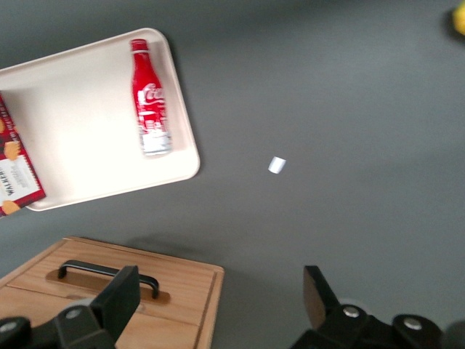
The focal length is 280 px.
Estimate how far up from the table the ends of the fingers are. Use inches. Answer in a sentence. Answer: The drop is 15.0 inches.
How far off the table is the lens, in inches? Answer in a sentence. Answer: It's 20.4 inches up.
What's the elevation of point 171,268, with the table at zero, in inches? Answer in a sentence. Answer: It's 1.7 inches up.
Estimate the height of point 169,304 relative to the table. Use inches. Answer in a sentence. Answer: Its height is 5.5 inches.
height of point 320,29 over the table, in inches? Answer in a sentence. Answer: Its height is 0.0 inches.
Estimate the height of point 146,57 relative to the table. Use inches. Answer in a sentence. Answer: Its height is 1.0 inches.
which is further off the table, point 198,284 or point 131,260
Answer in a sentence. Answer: Point 198,284 is higher.
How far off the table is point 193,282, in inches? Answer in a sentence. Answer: It's 2.8 inches up.
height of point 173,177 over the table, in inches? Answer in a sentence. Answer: Its height is 0.0 inches.
